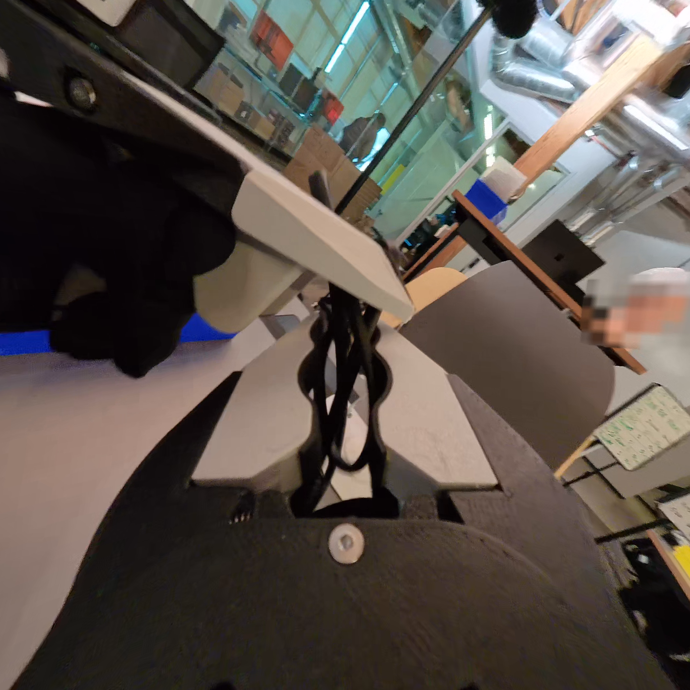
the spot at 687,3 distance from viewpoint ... 1.7m
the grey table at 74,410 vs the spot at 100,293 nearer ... The spot at 100,293
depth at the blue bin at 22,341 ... 0.3m
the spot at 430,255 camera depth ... 1.9m
